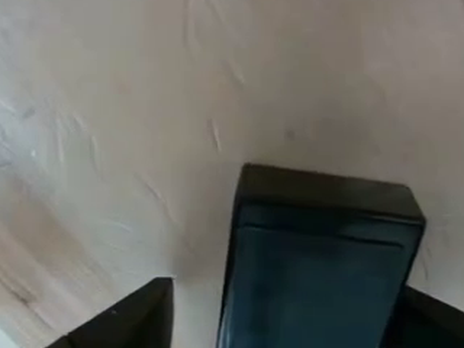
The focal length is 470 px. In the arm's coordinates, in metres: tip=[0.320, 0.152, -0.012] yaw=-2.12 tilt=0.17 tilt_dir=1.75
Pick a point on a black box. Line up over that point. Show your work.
Black box: pixel (316, 303)
Spot straight below the gripper: (279, 300)
Offset right in the image ≈ 0.007 m
Offset up in the image ≈ 0.013 m
Image right, in the arm's axes = (cos(yaw), sin(yaw)) = (cos(-2.12), sin(-2.12)) = (-0.522, -0.853)
Image up, in the arm's axes = (-sin(yaw), cos(yaw)) = (0.853, -0.522)
Move = offset right · image right + offset up · image up = 0.007 · (-0.522, -0.853) + 0.013 · (0.853, -0.522) = (0.007, -0.013) m
Goal = tip + move = (0.320, 0.152) + (0.007, -0.013) = (0.327, 0.139) m
Length of the move = √(0.007² + (-0.013)²) = 0.015 m
Lined up before the move (within 0.02 m)? 0.015 < 0.02, so yes
